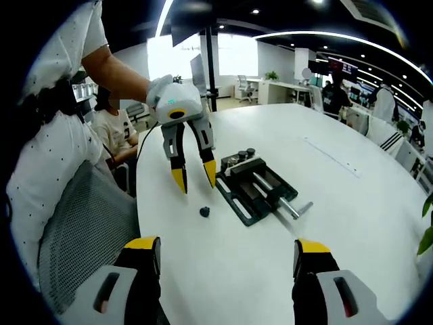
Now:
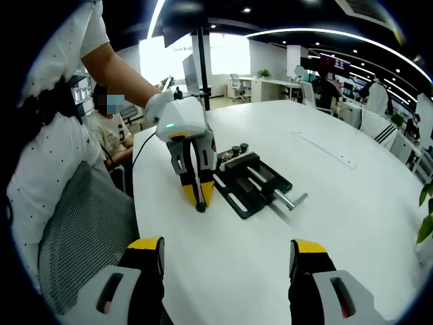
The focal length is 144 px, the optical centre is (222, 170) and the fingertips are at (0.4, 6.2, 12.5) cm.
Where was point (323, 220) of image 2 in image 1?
[327, 229]
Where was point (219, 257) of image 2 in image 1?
[220, 262]
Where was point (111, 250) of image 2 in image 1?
[113, 250]
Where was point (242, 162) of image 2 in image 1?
[248, 167]
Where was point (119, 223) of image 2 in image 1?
[121, 224]
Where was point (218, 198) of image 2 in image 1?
[221, 202]
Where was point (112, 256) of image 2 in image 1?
[114, 257]
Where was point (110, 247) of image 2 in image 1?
[112, 248]
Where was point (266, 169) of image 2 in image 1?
[272, 176]
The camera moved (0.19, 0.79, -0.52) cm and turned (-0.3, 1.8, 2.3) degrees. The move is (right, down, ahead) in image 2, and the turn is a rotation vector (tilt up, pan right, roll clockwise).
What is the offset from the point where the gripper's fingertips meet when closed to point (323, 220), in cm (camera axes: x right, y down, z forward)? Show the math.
Same point in image 1: (327, 229)
Lens distortion: too large to triangulate
Depth ~ 21.4 cm
Right of the camera ~ 19.3 cm
Down from the camera ~ 9.5 cm
Offset = (right, down, depth) - fingertips = (19.3, 9.5, 21.4) - (0.4, 6.2, 12.5) = (18.9, 3.3, 8.9) cm
Between the fingers? no
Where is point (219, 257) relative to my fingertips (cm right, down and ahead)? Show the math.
Same point in image 1: (220, 262)
Lens distortion: too large to triangulate
Depth ~ 18.9 cm
Right of the camera ~ -0.4 cm
Down from the camera ~ 13.1 cm
Offset = (right, down, depth) - fingertips = (-0.4, 13.1, 18.9) - (0.4, 6.2, 12.5) = (-0.8, 6.9, 6.4) cm
Between the fingers? no
